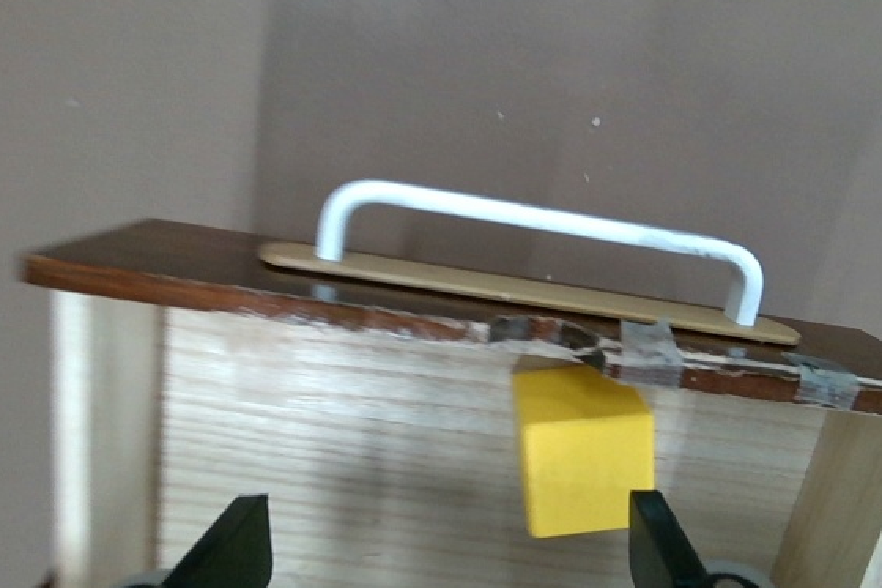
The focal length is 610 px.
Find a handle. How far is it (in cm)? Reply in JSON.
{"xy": [350, 196], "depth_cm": 21.1}
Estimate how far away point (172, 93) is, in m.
0.334
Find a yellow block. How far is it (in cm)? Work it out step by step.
Pixel: (585, 424)
Opposite edges: (521, 455), (653, 442)
Span in pixels = √((653 − 521)² + (455 − 442)²) = 133 px
Real span ≈ 4.8 cm
Depth = focal length × real span ÷ span in pixels = 610 × 4.8 ÷ 133 = 22.0 cm
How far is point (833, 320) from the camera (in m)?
0.402
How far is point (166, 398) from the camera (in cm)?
25.7
